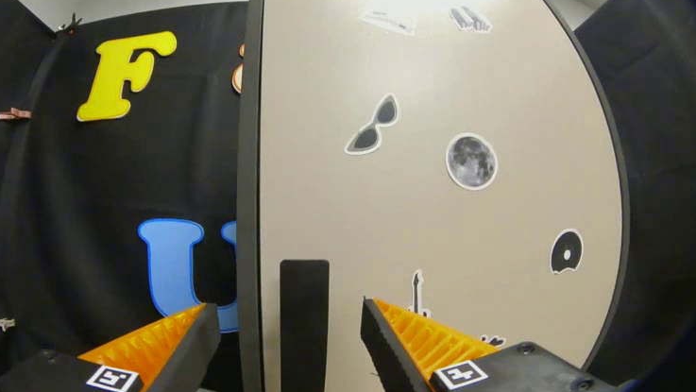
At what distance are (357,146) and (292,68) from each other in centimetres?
9.0

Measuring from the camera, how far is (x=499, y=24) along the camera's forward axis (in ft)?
0.776

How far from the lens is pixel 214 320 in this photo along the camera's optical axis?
0.436 ft

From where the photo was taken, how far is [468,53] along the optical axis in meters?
0.228

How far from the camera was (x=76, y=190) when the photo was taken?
52.3cm

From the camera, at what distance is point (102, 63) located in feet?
1.840

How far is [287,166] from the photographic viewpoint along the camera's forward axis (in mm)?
205

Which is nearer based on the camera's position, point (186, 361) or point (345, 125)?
point (186, 361)

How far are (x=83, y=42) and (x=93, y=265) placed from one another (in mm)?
790

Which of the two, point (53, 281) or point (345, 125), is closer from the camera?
point (345, 125)

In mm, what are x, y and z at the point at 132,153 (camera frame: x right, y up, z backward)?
(-501, 106, -568)

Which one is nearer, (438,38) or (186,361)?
(186,361)

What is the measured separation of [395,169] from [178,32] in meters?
0.810

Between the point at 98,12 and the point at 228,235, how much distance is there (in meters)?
1.322

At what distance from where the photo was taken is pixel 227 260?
0.600 metres

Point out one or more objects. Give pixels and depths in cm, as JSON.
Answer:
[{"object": "dark handle", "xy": [305, 335], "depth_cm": 17.9}]

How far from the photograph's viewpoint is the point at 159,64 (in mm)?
602

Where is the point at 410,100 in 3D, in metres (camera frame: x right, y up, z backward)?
(0.050, 0.081, -0.218)
